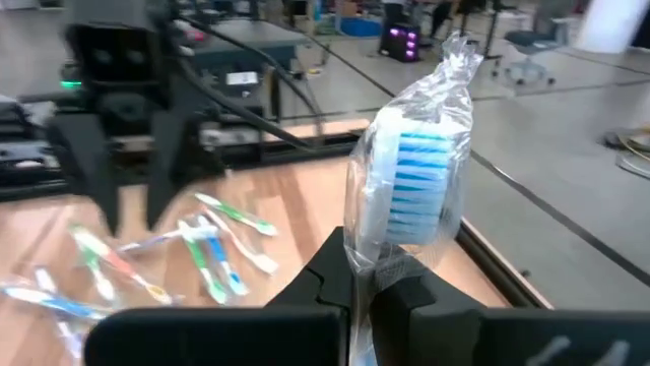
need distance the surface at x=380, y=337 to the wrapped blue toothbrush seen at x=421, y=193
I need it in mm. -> 35 millimeters
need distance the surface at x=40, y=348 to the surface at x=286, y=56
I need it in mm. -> 930 millimeters
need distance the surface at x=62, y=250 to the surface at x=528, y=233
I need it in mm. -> 1931 millimeters
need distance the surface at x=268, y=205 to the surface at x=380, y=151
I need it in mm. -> 490 millimeters
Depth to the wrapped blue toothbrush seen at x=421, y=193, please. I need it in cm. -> 7.3 centimeters
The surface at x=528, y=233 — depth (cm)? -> 173.1 centimeters
